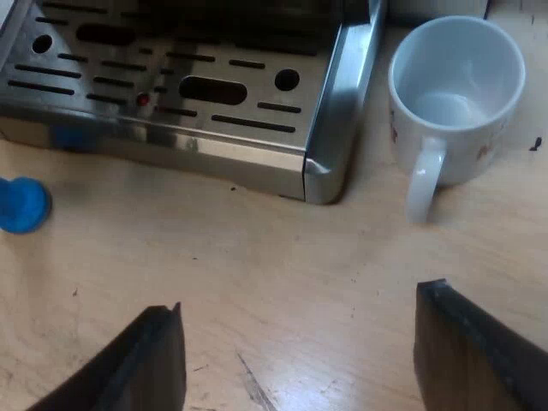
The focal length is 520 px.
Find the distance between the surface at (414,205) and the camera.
0.335 metres
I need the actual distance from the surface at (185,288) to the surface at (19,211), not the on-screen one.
0.159 metres
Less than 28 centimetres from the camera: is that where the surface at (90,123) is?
No
